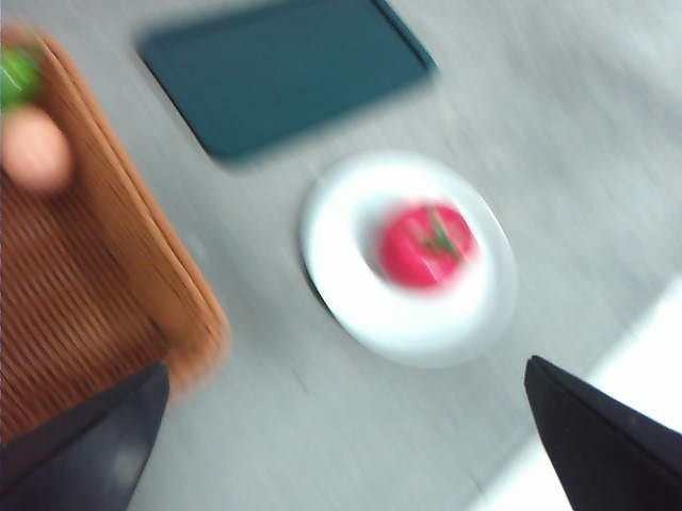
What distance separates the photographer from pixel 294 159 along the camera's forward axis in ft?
1.436

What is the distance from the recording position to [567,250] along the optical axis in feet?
1.589

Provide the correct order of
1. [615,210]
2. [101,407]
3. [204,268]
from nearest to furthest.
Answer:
[101,407] → [204,268] → [615,210]

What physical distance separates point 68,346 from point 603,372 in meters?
0.437

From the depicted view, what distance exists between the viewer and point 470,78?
540mm

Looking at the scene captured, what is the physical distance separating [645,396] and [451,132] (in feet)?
1.019

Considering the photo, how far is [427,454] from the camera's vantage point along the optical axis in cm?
37.1

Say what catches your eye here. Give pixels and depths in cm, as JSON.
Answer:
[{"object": "plate", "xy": [341, 277], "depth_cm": 40.3}, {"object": "tomato", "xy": [427, 245], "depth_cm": 37.4}]

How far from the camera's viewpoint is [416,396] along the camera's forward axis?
15.19 inches

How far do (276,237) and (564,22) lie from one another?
1.621ft

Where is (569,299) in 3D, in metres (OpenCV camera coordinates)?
(0.210, 0.042, 0.462)

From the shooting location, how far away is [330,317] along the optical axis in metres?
0.391

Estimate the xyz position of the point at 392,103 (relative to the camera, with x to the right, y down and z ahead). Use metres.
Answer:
(0.045, -0.156, 0.495)

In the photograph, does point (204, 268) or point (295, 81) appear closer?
point (204, 268)

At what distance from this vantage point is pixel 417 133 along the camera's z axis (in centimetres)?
48.8

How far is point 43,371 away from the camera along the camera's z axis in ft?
1.038

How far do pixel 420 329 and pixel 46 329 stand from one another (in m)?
0.275

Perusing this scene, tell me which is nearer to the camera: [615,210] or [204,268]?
[204,268]
